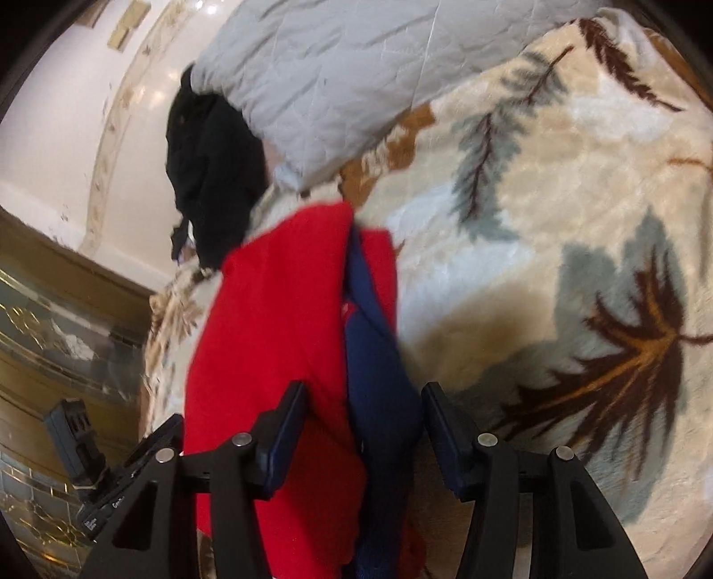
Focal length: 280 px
the depth at the point at column 523, row 443?
(A) 3.6in
(B) 0.4in
(C) 0.8in
(D) 1.7in
Answer:
(A)
Is the black clothing located at column 209, row 178 more than 30in from where the picture was taken?
(A) Yes
(B) No
Answer:
(B)
please estimate depth for the point at column 576, row 223
(A) 1.8in
(B) 4.0in
Answer:
(B)
